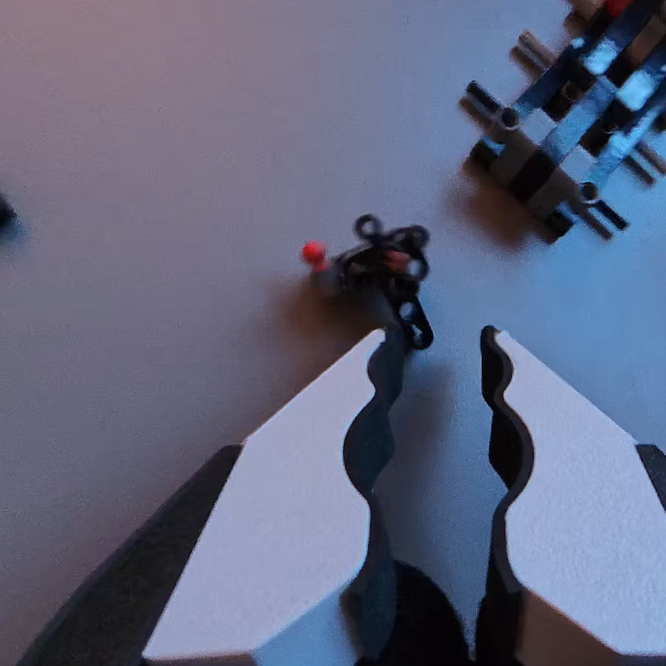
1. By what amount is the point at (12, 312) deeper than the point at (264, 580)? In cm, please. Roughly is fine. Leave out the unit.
8
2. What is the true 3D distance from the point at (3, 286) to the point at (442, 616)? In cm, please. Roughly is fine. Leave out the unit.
14
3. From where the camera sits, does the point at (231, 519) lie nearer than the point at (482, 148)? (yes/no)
Yes
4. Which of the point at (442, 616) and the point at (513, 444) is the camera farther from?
point at (442, 616)
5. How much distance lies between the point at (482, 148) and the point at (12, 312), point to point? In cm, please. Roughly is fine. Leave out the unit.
14
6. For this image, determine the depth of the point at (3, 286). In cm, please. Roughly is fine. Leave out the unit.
15
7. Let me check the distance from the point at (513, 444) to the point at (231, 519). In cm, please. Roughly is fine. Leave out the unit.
5
